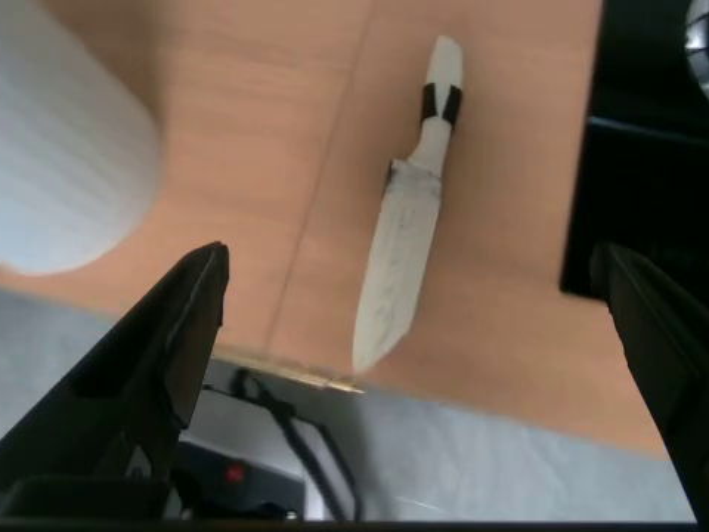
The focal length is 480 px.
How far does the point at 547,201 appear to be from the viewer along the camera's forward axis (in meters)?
0.37

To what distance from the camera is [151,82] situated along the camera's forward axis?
1.413 ft

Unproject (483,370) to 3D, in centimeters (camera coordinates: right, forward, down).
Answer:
(9.4, 34.5, 7.6)

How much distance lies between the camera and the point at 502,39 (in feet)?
1.36

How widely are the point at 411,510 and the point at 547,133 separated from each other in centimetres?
93.8

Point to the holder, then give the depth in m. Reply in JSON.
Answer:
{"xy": [9, 163], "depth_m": 0.274}

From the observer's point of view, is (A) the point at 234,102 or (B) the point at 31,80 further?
(A) the point at 234,102

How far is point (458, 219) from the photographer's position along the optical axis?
0.37m

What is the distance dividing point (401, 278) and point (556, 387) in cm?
13.6

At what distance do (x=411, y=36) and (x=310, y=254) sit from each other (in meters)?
0.22

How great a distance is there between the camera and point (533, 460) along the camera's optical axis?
3.413ft

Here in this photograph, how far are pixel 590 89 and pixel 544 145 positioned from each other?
0.07 meters

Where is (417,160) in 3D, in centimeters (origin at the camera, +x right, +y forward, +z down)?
(5.0, 37.5, -8.2)

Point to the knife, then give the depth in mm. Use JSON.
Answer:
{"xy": [402, 243], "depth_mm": 358}

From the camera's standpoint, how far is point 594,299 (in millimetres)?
349

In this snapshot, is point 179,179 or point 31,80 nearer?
point 31,80

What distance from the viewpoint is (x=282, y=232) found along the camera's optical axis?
38.5 cm

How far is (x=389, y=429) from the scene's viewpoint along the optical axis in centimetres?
109.7

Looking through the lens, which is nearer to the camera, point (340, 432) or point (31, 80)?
point (31, 80)
